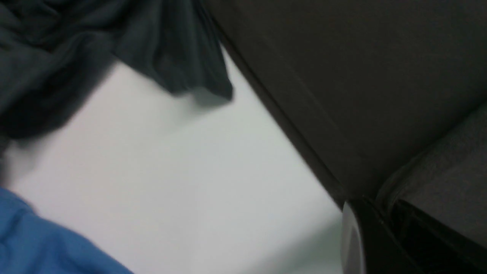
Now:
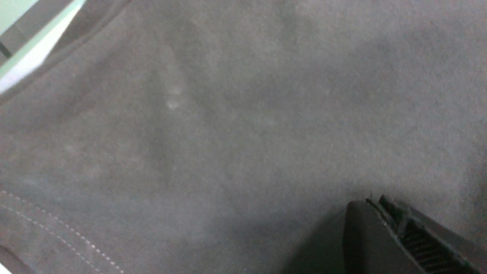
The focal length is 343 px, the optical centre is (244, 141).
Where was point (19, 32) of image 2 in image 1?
out of view
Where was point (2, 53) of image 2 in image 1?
out of view
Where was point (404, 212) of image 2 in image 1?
on the gripper
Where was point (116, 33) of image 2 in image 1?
out of view
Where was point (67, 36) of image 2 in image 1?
out of view
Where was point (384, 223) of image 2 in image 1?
on the gripper
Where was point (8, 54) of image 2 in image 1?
out of view
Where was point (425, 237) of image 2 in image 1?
on the gripper
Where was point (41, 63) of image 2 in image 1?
out of view
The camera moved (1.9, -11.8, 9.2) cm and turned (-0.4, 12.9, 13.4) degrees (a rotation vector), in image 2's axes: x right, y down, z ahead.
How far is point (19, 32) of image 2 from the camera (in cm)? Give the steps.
In image 1: out of view, so can't triangulate
Depth by eye ~ 14.8 cm
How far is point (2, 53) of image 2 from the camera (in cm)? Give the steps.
In image 1: out of view, so can't triangulate
Depth by eye ~ 14.8 cm
